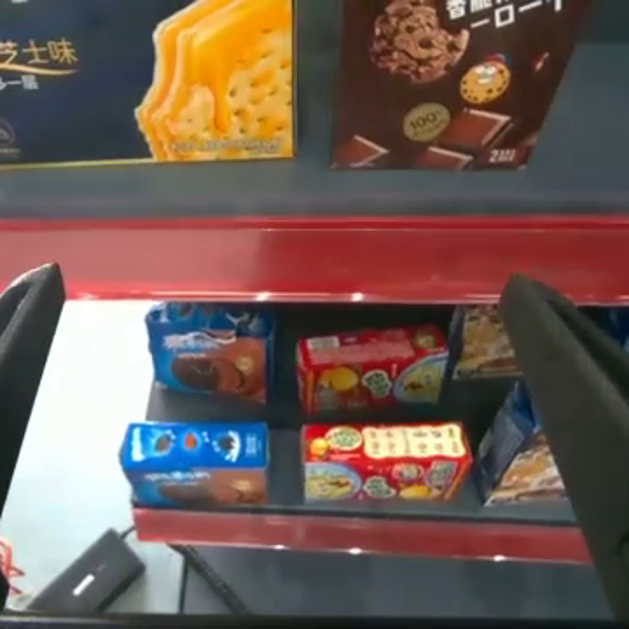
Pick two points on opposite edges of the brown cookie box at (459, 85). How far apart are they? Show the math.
True span ~ 8.3 cm
Opposite edges: (336, 85), (558, 85)
Span in the image = 558 - 336 = 222 px
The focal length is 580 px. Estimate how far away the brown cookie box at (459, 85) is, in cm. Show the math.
Depth = focal length * true span / span in the image = 580 * 8.3 / 222 = 21.7 cm
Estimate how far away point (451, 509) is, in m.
0.56
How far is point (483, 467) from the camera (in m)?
0.55
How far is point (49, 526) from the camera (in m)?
1.05
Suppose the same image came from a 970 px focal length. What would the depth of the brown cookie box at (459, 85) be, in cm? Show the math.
Depth = focal length * true span / span in the image = 970 * 8.3 / 222 = 36.3 cm
